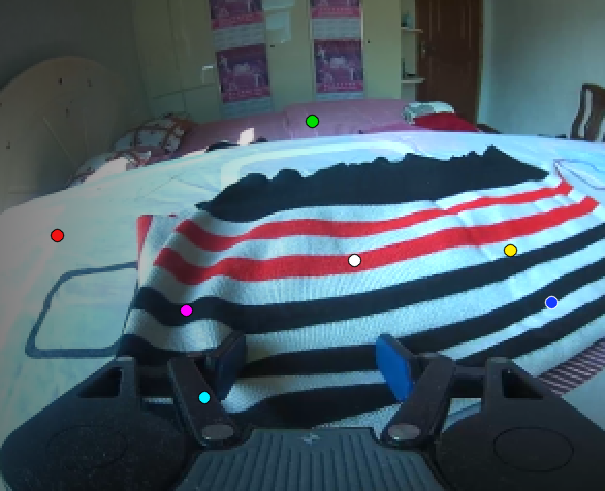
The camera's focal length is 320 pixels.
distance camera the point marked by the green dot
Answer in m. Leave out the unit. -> 1.438
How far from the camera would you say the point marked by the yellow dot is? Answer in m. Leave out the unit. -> 0.193
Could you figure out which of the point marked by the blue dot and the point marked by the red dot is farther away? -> point marked by the red dot
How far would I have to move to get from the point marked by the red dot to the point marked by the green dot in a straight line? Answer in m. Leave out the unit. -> 1.313
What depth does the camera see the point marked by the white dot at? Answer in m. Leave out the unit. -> 0.198
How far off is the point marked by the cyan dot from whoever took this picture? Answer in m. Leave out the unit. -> 0.074
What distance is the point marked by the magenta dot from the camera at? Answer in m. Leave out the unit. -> 0.170
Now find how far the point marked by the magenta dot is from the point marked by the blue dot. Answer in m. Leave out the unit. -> 0.223
